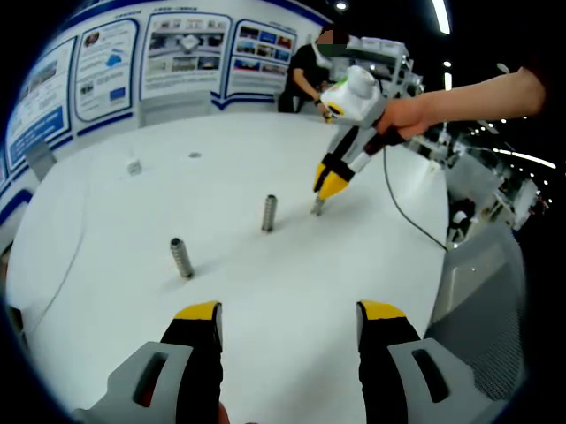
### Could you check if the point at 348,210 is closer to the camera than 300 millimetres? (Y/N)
N

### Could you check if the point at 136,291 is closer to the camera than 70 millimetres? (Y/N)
N

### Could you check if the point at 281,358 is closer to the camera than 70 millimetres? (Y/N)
N

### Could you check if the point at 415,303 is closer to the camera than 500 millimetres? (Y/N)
Y

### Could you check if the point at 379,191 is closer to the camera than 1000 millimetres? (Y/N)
Y

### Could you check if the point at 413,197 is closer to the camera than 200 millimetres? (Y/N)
N

